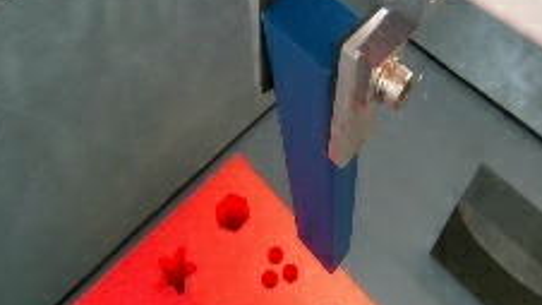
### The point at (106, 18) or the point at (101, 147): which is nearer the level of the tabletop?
It's the point at (101, 147).

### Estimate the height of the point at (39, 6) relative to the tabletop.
It's 153 mm up.

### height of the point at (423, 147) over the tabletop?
Its height is 0 mm.

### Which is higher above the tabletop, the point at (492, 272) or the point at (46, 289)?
It's the point at (492, 272).

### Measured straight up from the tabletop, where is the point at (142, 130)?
Its height is 57 mm.

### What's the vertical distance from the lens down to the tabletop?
The camera is at 372 mm.

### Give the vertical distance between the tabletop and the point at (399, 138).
It's 0 mm up.

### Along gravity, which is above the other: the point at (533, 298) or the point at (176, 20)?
It's the point at (176, 20).

